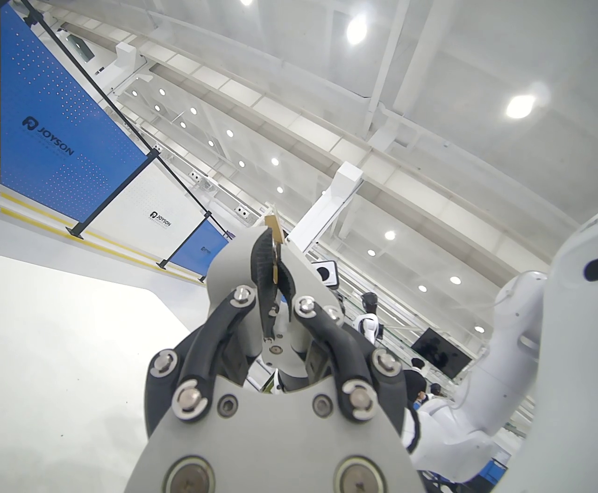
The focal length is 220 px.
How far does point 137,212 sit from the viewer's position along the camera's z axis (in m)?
2.577

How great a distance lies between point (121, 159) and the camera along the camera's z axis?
205.9cm

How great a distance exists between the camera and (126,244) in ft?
8.986

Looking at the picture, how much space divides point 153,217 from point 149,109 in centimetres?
668.6

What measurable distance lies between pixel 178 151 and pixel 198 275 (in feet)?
14.964

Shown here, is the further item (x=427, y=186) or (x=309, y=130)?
(x=309, y=130)

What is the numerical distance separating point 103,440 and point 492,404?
1.739ft

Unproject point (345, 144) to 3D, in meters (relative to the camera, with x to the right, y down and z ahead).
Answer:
(1.226, -2.013, 4.276)

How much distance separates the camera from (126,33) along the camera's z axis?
18.867 ft

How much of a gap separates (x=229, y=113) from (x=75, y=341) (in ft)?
20.958

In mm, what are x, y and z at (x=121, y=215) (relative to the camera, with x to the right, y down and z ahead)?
(-1794, -372, 2424)

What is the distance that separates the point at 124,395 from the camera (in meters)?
0.308

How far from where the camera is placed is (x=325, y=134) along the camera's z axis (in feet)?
14.420

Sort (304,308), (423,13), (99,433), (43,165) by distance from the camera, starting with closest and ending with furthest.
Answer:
(304,308) < (99,433) < (43,165) < (423,13)

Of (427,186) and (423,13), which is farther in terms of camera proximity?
(427,186)

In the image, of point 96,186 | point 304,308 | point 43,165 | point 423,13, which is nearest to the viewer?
point 304,308

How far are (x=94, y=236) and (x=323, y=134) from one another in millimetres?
4117

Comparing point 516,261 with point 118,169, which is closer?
point 118,169

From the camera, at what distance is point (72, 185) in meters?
1.839

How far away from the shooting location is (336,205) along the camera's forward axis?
415.2 centimetres

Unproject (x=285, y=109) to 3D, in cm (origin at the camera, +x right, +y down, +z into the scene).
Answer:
(6.5, -295.6, 466.0)

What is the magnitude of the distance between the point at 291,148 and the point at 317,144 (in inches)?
37.14

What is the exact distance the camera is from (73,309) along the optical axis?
1.227 ft
